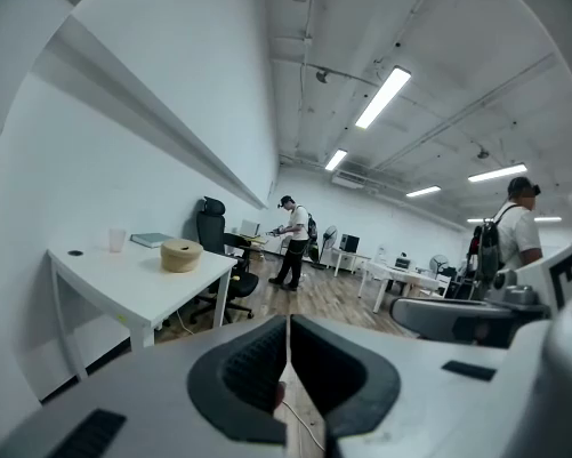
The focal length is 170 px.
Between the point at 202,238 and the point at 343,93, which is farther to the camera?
the point at 343,93

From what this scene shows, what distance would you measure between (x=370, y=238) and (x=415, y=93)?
471.3 centimetres

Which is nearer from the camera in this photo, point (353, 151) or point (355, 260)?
point (353, 151)

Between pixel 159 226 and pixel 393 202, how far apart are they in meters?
6.760

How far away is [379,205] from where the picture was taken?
571.1 cm

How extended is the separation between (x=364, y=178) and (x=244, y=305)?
5.220 m

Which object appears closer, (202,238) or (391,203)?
(202,238)

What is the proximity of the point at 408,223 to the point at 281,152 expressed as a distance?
524.5 centimetres

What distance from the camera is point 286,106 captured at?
2987 mm

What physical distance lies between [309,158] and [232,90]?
4518mm

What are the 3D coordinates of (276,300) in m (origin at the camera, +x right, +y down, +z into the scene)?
(-0.133, 1.051, 2.396)

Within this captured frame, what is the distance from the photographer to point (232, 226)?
2897mm

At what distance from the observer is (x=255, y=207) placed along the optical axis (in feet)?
14.954

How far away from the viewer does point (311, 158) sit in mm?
5409

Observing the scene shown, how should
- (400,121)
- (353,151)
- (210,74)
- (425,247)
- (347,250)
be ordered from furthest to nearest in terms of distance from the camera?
(425,247) > (347,250) > (353,151) > (400,121) > (210,74)

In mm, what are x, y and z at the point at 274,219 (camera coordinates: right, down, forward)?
(-388, -311, 5810)

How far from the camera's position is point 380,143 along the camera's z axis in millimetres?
3618

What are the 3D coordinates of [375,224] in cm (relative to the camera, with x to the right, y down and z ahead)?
(316.2, -15.9, 570.5)

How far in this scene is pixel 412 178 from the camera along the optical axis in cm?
489.3

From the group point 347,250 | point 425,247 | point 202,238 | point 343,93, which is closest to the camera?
point 202,238

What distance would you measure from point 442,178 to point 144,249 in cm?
669.5

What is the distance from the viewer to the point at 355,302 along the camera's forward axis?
302.0 cm

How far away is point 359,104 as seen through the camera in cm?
256.5
